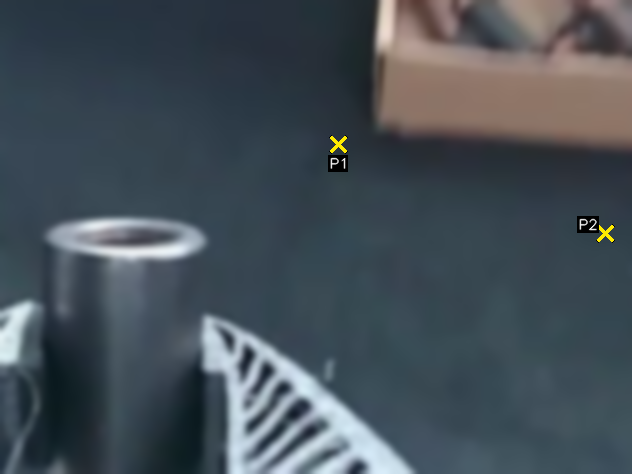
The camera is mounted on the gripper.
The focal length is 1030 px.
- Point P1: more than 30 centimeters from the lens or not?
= yes
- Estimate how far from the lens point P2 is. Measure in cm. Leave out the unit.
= 37.9
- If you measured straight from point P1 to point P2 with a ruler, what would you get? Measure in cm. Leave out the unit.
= 10.1
